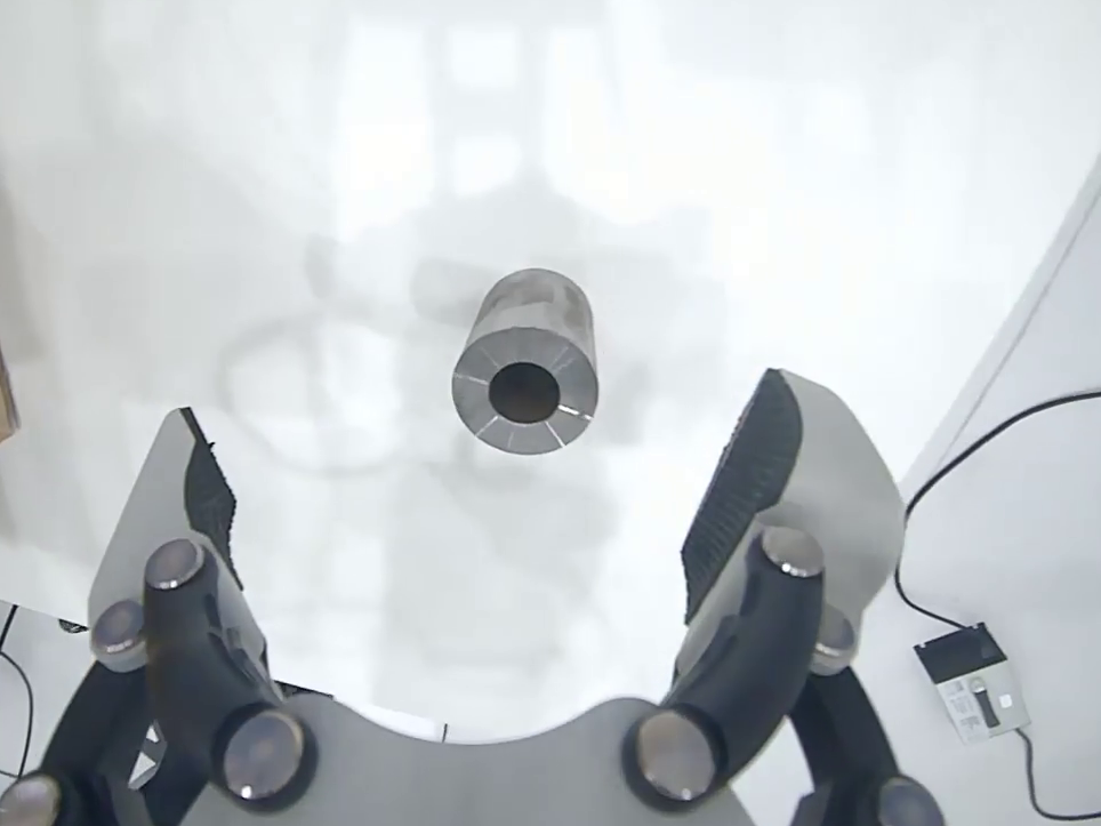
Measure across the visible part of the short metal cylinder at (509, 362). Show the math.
Actual size ≈ 3.5 cm
Opposite edges: (457, 362), (595, 362)
Size in pixels = 595 − 457 = 138 px
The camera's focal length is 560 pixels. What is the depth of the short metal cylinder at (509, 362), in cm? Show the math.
Depth = focal length × actual size ÷ size in pixels = 560 × 3.5 ÷ 138 = 14.2 cm
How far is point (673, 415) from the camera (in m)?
0.198
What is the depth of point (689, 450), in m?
0.204
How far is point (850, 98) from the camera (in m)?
0.147
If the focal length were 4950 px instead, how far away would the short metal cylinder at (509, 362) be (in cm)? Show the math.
Depth = focal length × actual size ÷ size in pixels = 4950 × 3.5 ÷ 138 = 125.5 cm
